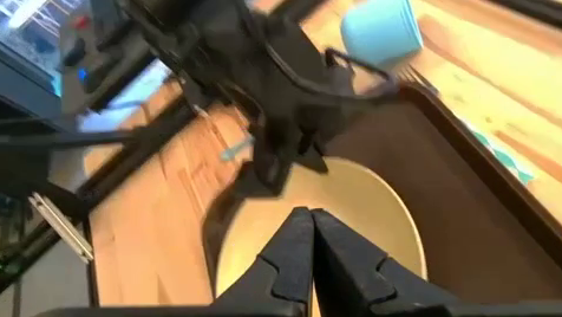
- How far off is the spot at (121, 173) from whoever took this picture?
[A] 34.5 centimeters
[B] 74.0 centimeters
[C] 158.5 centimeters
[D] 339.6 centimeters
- [B] 74.0 centimeters
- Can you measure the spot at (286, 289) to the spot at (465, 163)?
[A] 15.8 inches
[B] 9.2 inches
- [A] 15.8 inches
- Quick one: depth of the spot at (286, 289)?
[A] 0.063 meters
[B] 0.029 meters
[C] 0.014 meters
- [A] 0.063 meters
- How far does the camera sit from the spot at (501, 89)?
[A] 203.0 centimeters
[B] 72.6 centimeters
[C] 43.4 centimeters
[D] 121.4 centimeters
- [C] 43.4 centimeters
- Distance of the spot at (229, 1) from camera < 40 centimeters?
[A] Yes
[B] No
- [A] Yes
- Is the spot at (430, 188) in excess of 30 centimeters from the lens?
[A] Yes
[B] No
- [A] Yes
